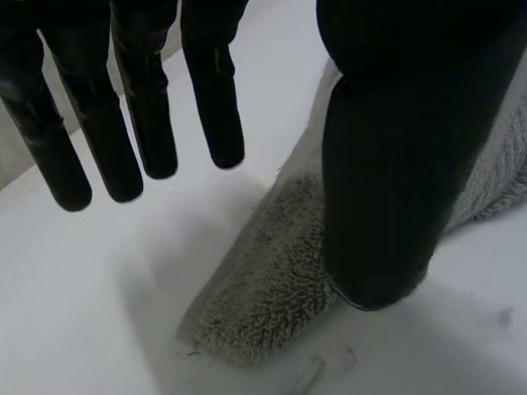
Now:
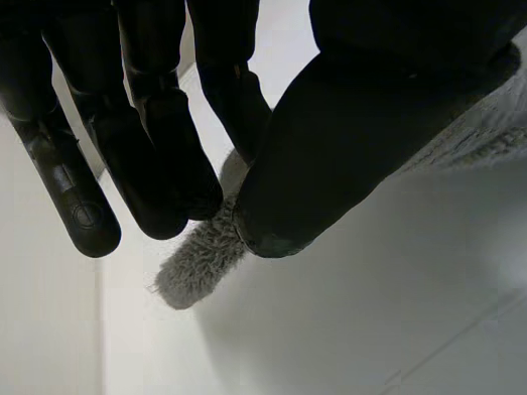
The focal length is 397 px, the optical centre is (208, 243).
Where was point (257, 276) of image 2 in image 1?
[25, 357]
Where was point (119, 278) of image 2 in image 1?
out of view
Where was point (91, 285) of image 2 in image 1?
out of view
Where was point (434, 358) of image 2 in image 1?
out of view
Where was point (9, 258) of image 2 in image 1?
out of view
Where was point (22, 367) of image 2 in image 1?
out of view
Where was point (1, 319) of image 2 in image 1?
out of view
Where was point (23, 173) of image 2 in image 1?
out of view
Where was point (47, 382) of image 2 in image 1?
out of view
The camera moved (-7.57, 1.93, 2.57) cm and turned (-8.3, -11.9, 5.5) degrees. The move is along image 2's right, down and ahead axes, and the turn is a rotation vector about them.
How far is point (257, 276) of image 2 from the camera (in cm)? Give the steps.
Same point in image 1: (25, 357)
Lens distortion: small
With the camera's turn undone = (25, 357) rotated by (8.3, 11.9, -5.5) degrees = (129, 303)
Disparity in x = 129 - 257 = -128 px
Pixels from centre = 129 - 208 = -79 px
Depth = (focal length * move right - pixels from centre * move ahead) / disparity = (397 * (-7.57) - (-79) * 2.57) / (-128) = (-3005.29 - (-203.03)) / (-128) = -2802.26 / (-128) = 21.9 cm
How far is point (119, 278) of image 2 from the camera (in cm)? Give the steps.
Same point in image 1: out of view, so can't triangulate
Depth: about 35.7 cm
